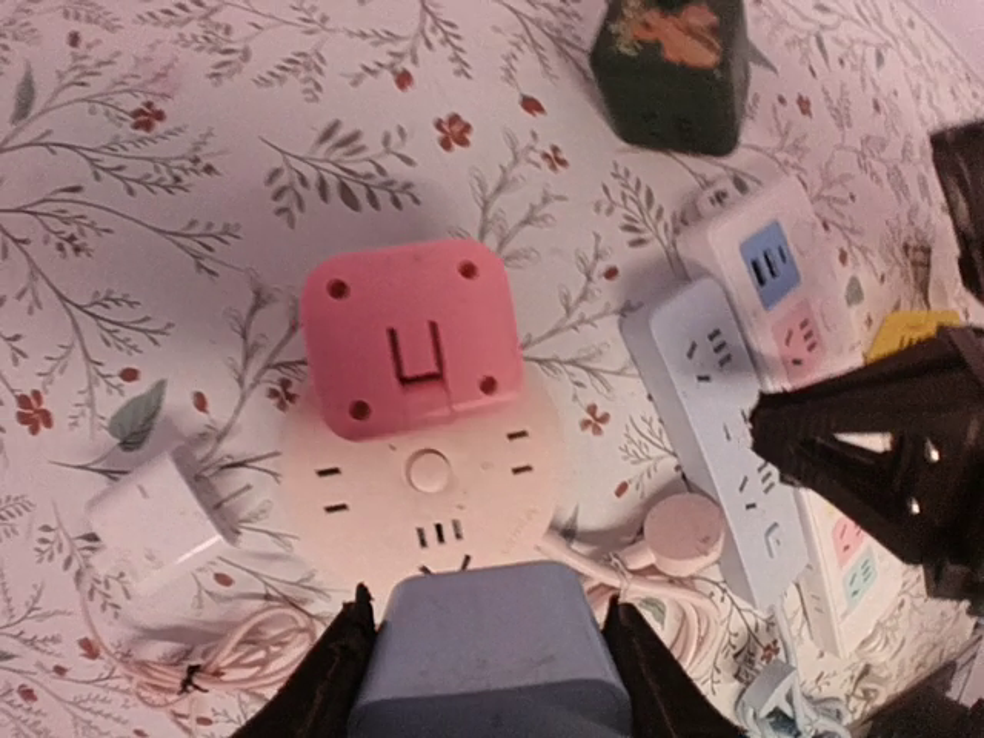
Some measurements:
(1) how much left or right till im lined up with the socket at (684, 342)
Answer in m. Roughly is fine. Just the number. Count right as positive.
Solution: 0.08
(2) Find the left/right offset of the plug at (176, 537) relative to the tips of the gripper. Answer in m. Roughly is fine. Just the number. Use signs: + is right.
Solution: -0.11
(3) How far off is the plug at (176, 537) from whoever took this picture? Answer in m. Roughly is fine. Just the number.
Solution: 0.15
(4) How far to go forward till I'm level with the socket at (684, 342)? Answer in m. Roughly is fine. Just the number.
Solution: 0.13
